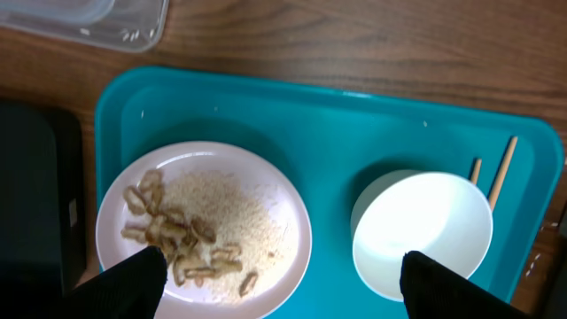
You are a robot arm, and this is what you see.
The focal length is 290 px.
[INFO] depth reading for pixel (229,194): 255mm
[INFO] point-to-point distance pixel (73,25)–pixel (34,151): 101mm
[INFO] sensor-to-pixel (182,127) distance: 246mm
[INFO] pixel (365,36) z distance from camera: 239mm
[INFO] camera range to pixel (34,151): 214mm
